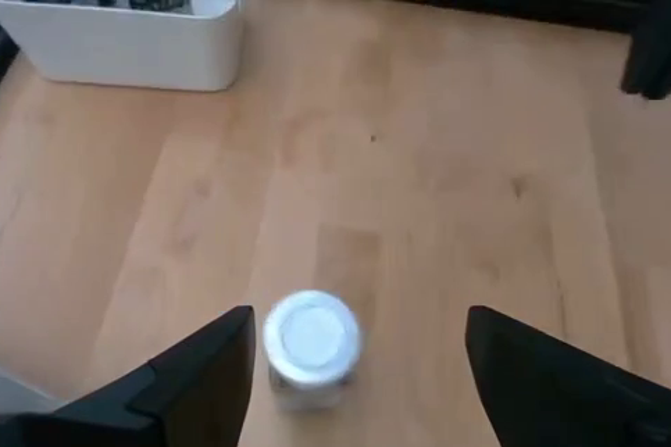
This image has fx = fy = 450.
The width across the white cap works out to forty-three millimetres.
